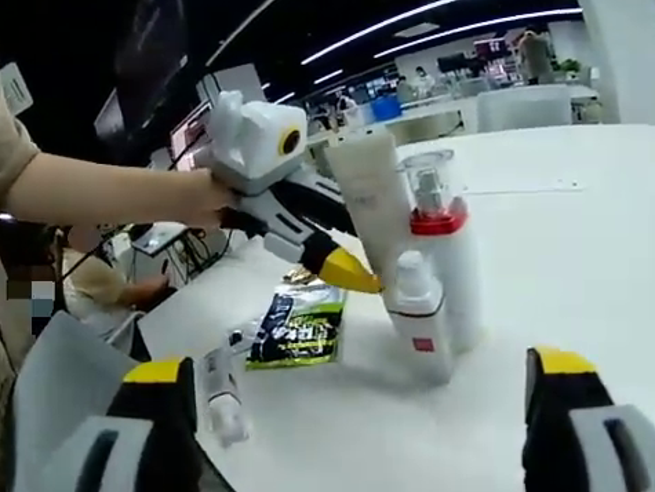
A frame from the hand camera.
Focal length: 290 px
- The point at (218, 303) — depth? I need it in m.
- About 0.49m.
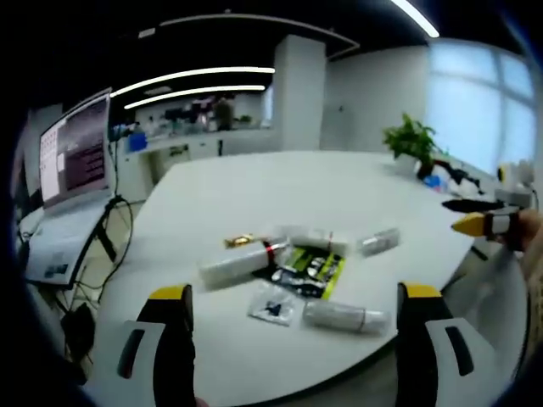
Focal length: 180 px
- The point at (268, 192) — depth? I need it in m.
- About 0.60m.
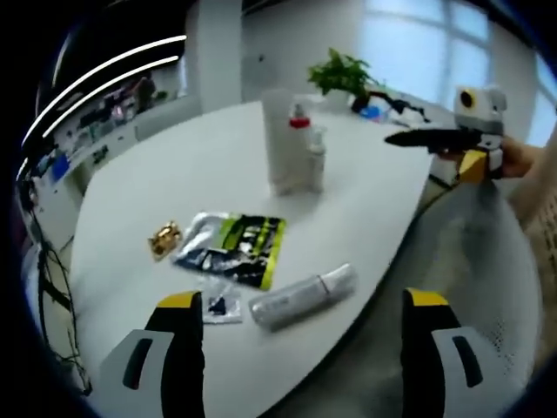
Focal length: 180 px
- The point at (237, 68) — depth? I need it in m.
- About 2.09m.
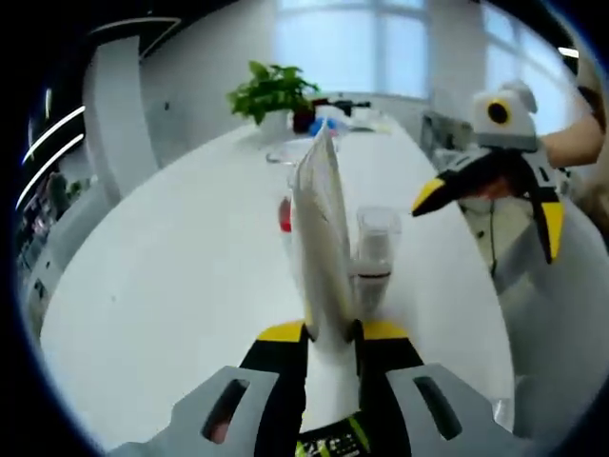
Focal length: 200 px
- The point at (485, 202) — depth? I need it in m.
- About 1.01m.
